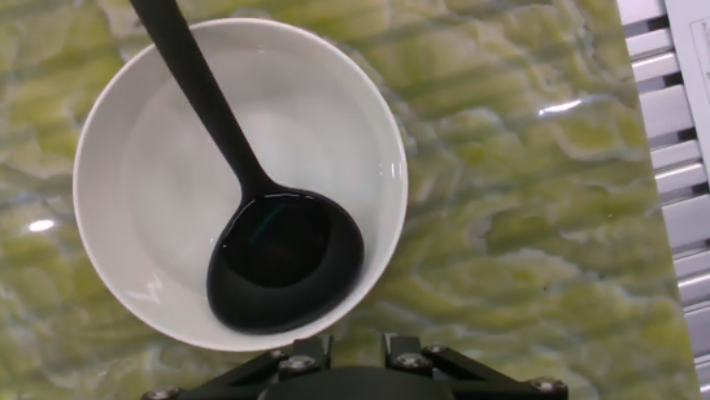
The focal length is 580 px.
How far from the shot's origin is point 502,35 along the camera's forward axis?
397 millimetres

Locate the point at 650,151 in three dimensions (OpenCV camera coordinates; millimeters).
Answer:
(206, -34, 406)

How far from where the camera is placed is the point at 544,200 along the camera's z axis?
0.409m

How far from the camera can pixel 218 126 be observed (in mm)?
330

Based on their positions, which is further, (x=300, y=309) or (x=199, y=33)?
(x=300, y=309)

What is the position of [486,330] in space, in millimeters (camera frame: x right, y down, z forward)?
(93, 93, 419)

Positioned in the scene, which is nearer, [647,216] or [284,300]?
[284,300]

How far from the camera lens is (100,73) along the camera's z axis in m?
0.398

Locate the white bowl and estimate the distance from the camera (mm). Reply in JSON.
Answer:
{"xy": [130, 111], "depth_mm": 343}

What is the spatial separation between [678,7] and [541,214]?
16.8 cm

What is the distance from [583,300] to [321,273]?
0.194m

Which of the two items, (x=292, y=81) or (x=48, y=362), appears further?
(x=48, y=362)

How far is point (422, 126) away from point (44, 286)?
0.930 ft

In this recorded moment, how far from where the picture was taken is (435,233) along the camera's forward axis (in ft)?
1.349

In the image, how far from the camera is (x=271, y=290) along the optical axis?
0.362 meters

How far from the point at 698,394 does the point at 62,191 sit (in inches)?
18.58

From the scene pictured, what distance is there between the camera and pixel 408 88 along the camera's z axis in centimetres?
40.0

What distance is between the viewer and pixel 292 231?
363 millimetres
